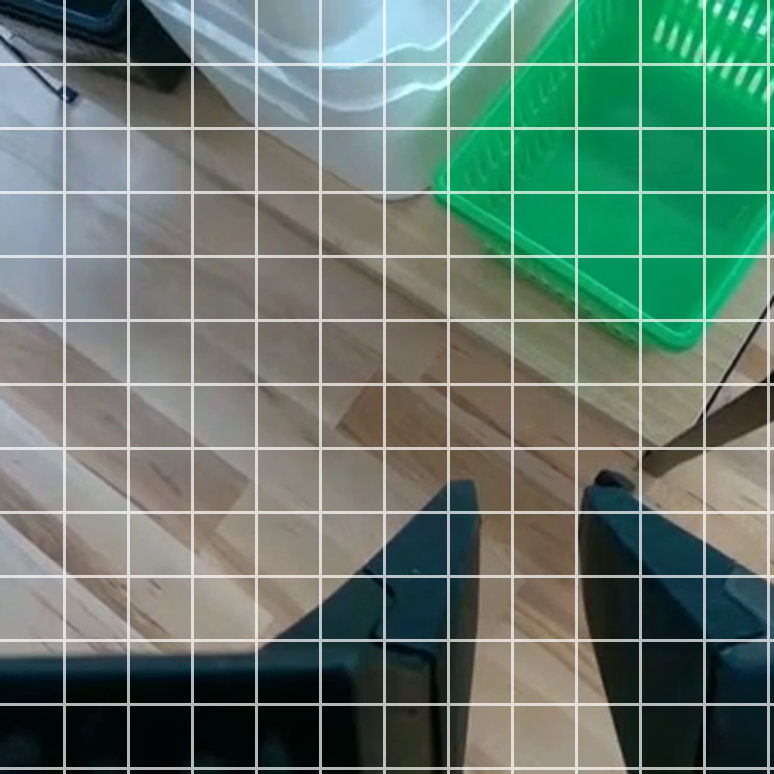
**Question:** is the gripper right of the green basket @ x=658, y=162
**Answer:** no

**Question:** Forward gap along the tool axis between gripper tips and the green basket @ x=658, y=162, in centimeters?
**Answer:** 24.2

